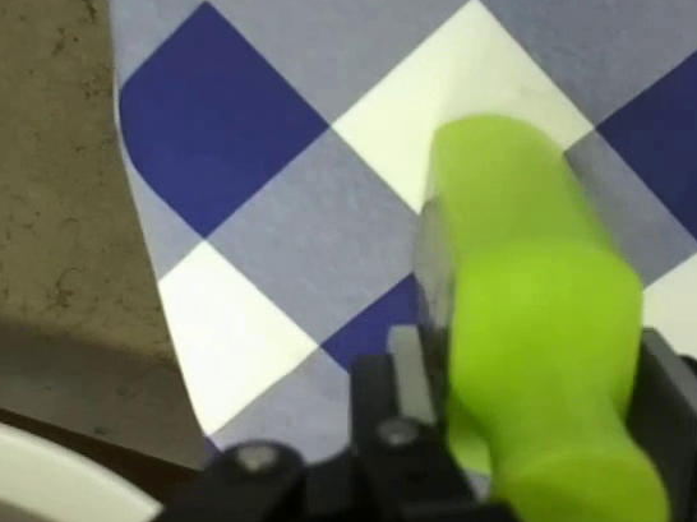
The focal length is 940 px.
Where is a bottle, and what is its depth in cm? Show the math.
Pixel: (545, 322)
Opposite edges: (444, 367), (641, 335)
Size in the image = sqrt((641 - 444)^2 + (367 - 335)^2) = 200 px
Actual size ≈ 3.1 cm
Depth = focal length * actual size / size in the image = 940 * 3.1 / 200 = 14.6 cm
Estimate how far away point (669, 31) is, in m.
0.203
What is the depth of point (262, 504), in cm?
11.0
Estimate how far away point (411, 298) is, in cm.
23.7
